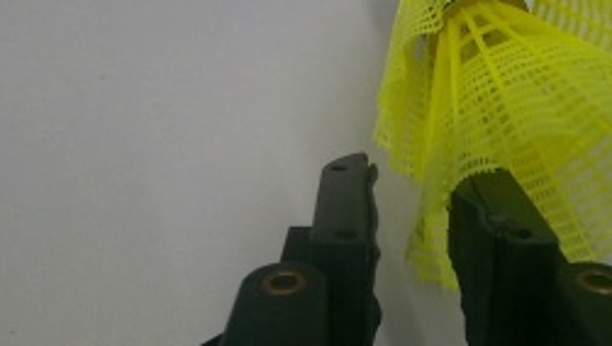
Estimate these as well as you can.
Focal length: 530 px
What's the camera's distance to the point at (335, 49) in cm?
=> around 15.8 centimetres
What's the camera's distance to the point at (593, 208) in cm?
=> around 12.8 centimetres
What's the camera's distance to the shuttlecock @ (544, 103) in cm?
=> around 8.5 centimetres
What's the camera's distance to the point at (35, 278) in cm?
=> around 13.7 centimetres
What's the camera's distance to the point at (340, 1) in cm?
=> around 16.5 centimetres
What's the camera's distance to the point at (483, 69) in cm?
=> around 8.8 centimetres
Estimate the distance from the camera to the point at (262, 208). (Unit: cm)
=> around 14.0 centimetres
